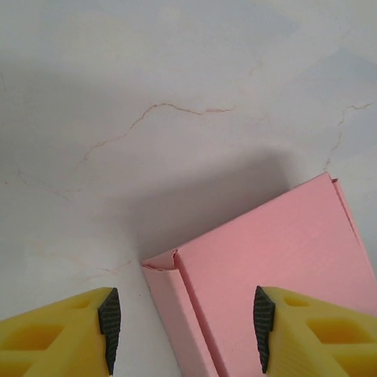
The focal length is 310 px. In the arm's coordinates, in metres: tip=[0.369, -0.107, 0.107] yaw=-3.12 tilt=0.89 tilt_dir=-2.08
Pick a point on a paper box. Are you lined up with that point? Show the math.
Paper box: pixel (284, 267)
Spot straight below the gripper: (98, 292)
Gap right in the picture ≈ 0.098 m
Gap up in the picture ≈ 0.012 m
Picture right, in the arm's axes = (cos(yaw), sin(yaw)) = (cos(-3.12), sin(-3.12)) = (-1.000, -0.022)
Picture up, in the arm's axes = (-sin(yaw), cos(yaw)) = (0.022, -1.000)
Move = gap right * picture right + gap up * picture up = 0.098 * (-1.000, -0.022) + 0.012 * (0.022, -1.000) = (-0.098, -0.014) m
Goal = tip + move = (0.369, -0.107) + (-0.098, -0.014) = (0.271, -0.121) m
Distance to move = sqrt((-0.098)^2 + (-0.014)^2) = 0.099 m
Lined up (within 0.02 m)? 0.099 >= 0.02, so no
